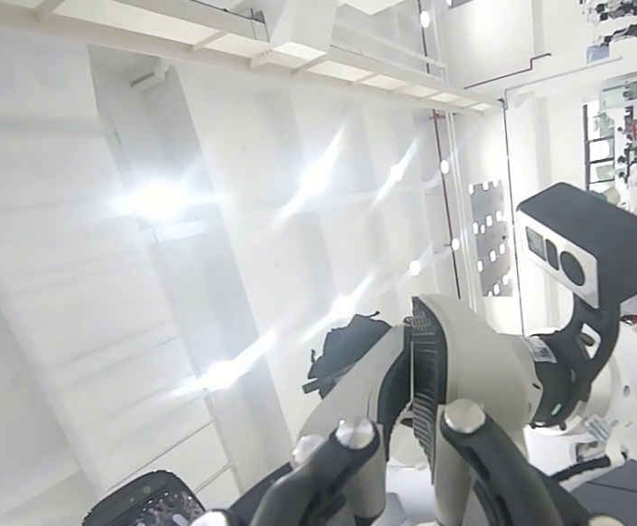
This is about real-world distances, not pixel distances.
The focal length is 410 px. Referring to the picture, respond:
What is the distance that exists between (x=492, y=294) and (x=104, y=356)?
6255 millimetres

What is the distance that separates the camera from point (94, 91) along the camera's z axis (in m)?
5.18

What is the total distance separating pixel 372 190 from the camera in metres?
6.82

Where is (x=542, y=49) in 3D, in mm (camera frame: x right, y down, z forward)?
(3766, -3536, 6581)

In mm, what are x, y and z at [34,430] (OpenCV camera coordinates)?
(-2747, 1732, 4625)

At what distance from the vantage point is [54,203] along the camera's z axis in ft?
15.70

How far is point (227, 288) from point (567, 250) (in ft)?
17.94

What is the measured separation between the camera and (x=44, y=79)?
4.86 meters

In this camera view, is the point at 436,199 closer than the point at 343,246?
No

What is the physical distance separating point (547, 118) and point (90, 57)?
6.48 meters

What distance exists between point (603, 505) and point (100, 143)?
6509 mm

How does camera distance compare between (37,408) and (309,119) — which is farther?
(309,119)

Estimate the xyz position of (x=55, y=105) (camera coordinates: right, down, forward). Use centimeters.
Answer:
(-241.7, -144.7, 489.2)

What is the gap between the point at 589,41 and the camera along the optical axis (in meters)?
6.13

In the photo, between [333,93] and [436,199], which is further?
[436,199]

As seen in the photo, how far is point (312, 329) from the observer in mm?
5853

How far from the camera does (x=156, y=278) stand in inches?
205.64

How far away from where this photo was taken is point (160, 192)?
5350 millimetres

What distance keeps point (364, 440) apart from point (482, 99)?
854.1 centimetres

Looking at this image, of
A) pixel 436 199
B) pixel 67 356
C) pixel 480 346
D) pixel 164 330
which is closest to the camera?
pixel 480 346

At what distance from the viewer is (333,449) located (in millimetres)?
82

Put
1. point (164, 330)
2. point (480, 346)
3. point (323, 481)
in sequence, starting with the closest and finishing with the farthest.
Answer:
1. point (323, 481)
2. point (480, 346)
3. point (164, 330)

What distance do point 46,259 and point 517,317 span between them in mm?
6932
